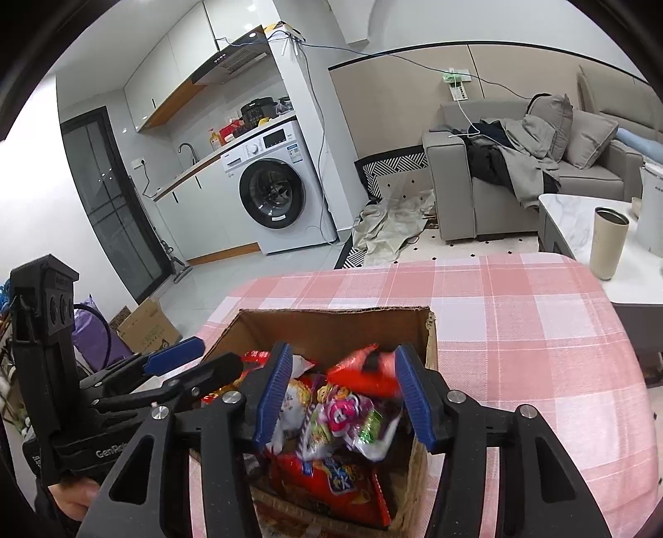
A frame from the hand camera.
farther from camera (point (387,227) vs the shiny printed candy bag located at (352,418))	point (387,227)
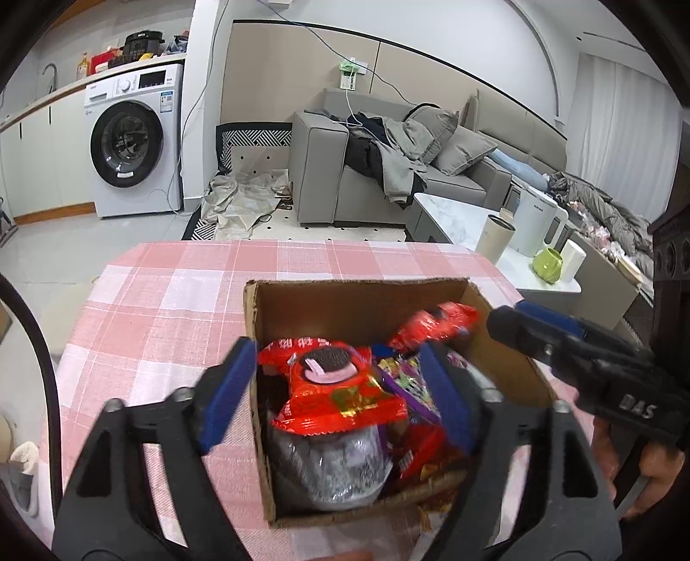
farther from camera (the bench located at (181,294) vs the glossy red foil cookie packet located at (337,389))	bench
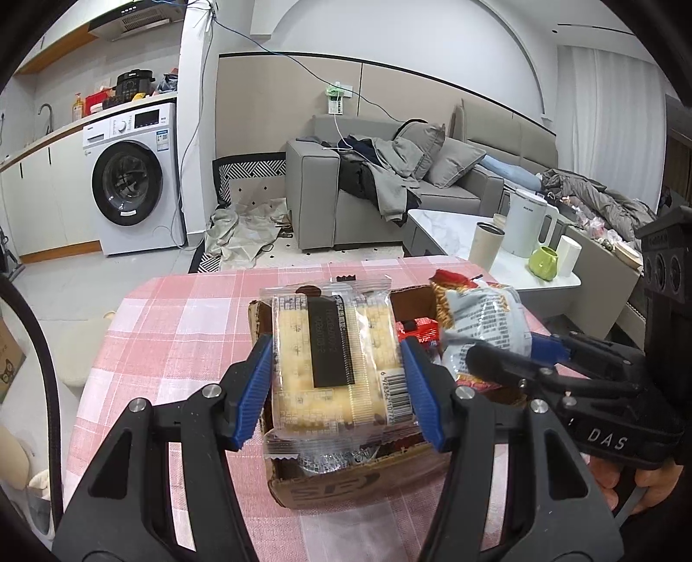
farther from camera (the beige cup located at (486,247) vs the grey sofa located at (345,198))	grey sofa
